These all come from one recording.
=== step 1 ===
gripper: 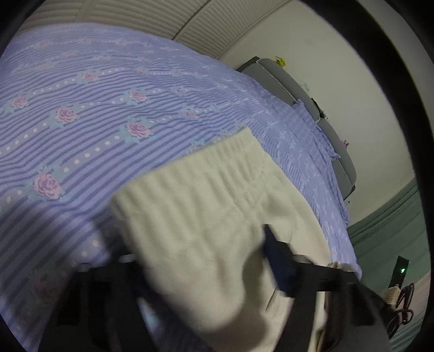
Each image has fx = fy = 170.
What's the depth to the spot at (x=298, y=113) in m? around 1.32 m
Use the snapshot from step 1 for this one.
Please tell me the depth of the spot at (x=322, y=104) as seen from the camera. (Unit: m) around 1.49 m
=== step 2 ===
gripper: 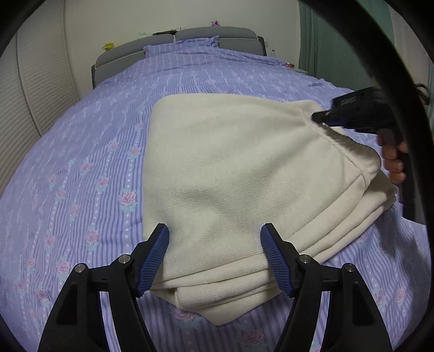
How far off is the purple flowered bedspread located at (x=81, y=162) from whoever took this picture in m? around 0.25 m
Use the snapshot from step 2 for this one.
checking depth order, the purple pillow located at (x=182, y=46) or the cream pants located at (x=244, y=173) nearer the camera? the cream pants
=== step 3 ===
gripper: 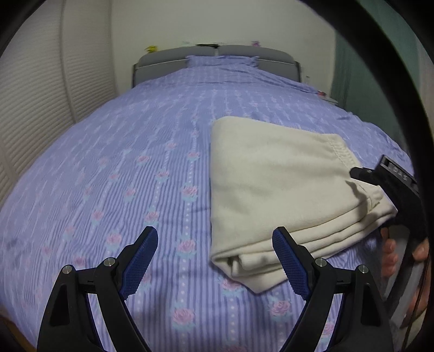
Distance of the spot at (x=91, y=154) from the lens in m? around 0.34 m
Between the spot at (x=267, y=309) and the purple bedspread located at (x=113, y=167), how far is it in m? around 0.34 m
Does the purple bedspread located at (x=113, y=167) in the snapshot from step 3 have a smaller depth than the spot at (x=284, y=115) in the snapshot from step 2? no
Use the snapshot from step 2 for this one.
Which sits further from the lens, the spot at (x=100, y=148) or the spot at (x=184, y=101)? the spot at (x=100, y=148)
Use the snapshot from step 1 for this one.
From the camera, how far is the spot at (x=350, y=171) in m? around 1.45 m
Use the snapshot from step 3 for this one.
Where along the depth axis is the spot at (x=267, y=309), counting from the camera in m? around 0.12 m
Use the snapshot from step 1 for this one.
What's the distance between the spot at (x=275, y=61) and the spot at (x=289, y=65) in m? around 0.18 m
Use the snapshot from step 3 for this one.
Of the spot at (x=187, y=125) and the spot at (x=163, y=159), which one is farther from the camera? the spot at (x=187, y=125)
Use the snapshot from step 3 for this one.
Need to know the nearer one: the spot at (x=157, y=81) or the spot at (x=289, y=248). the spot at (x=289, y=248)
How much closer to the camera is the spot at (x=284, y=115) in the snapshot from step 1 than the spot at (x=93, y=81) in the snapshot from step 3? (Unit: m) 0.16 m
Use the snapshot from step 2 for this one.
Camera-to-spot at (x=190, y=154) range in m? around 0.15 m
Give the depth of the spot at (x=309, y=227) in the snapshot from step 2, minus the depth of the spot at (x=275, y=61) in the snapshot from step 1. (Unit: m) -1.32 m
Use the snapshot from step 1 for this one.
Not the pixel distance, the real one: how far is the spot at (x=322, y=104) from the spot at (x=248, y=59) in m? around 1.02 m
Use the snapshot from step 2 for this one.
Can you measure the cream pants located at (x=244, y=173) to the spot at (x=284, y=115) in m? around 0.13 m
